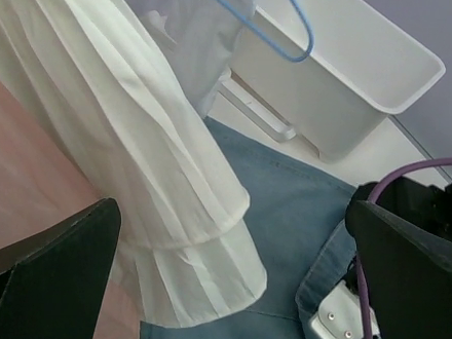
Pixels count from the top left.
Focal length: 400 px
- Any white pleated dress in view? True or false?
= true
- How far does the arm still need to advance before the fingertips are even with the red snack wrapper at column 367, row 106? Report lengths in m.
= can't see any red snack wrapper
